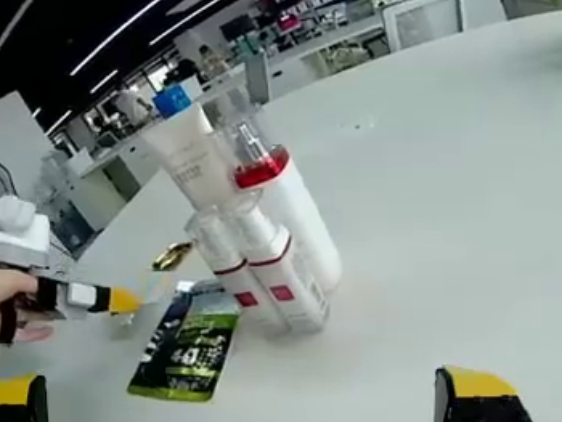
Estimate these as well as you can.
Input: is the surface at (246, 129) more distant from the lens than the surface at (289, 111)
Output: No
Input: What's the camera-distance offset of the surface at (15, 227) beyond the surface at (363, 421)?
Output: 3.3 inches
Input: Range to the surface at (84, 235)?
Output: 144.8 inches
Input: Depth estimate for the surface at (111, 260), please.
Output: 24.0 inches
Input: At what distance from the camera does the surface at (246, 263) appear?
Output: 9.1 inches
